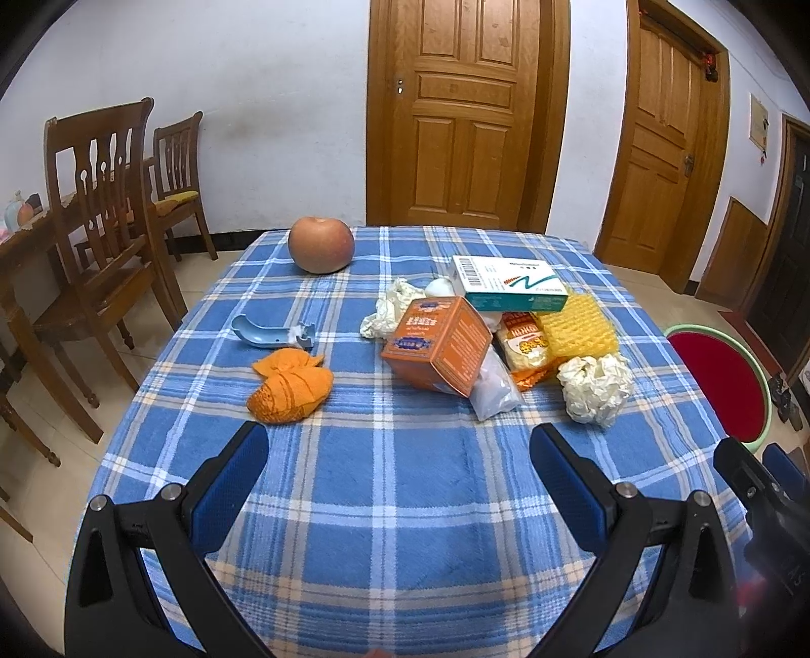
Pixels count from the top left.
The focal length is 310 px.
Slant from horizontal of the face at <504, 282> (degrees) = 8 degrees
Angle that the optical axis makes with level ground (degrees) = 39 degrees
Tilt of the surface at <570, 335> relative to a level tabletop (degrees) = 16 degrees
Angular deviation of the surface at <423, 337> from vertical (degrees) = 51 degrees
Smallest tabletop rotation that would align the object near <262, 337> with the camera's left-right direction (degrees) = 1 degree
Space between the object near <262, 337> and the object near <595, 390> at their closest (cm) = 18 centimetres
